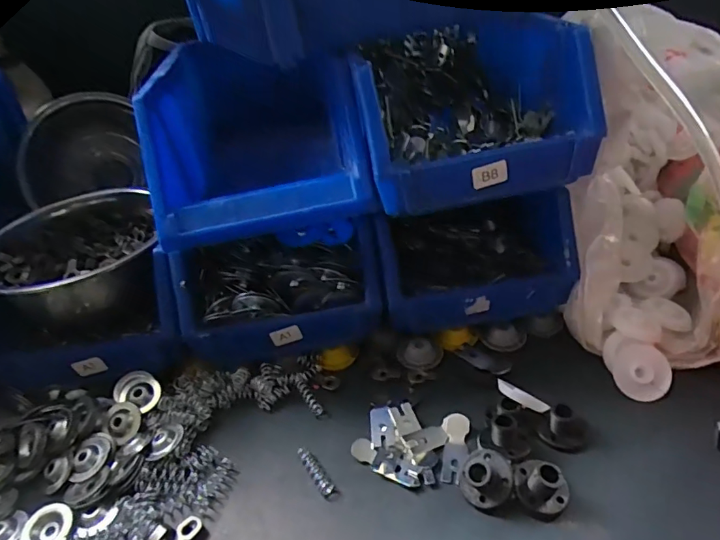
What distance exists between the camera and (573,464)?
0.40 metres

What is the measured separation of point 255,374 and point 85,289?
18.7 cm

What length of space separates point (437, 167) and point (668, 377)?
28.7 centimetres

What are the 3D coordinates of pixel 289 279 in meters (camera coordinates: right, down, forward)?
(-0.070, 0.009, 0.489)

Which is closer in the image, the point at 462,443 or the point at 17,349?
the point at 462,443

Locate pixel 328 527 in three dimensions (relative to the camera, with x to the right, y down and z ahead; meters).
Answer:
(-0.024, 0.200, 0.380)

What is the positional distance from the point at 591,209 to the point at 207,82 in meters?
0.51

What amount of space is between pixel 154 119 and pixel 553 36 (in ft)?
1.23

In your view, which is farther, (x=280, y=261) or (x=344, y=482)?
(x=280, y=261)

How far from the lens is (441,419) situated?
45.0 cm

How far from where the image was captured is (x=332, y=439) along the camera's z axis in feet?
1.49

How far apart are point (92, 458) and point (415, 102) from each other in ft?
1.56

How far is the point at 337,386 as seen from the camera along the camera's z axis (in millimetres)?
503

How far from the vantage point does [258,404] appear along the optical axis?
49.0 cm

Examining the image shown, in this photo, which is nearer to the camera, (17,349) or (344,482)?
(344,482)

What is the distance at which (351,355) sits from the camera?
54.4 centimetres

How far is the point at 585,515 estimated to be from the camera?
0.36 metres

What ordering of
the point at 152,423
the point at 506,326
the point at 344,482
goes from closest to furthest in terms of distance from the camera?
the point at 344,482, the point at 152,423, the point at 506,326

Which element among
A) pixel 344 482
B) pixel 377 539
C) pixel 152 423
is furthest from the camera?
pixel 152 423

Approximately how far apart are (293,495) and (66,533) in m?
0.18

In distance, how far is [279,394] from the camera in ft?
1.63

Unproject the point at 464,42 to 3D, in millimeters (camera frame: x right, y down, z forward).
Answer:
(135, -295, 635)

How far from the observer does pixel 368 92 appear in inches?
16.00
